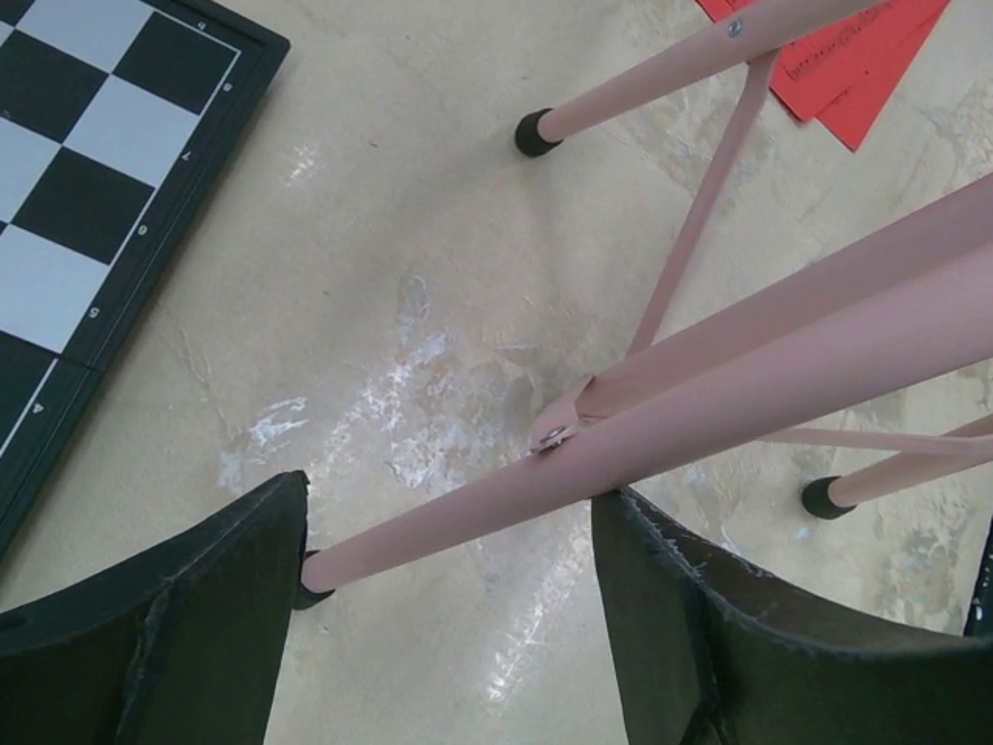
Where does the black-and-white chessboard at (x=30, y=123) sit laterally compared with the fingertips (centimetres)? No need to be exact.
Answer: Left by 16 cm
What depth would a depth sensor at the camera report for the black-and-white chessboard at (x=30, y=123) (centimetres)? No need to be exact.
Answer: 24 cm
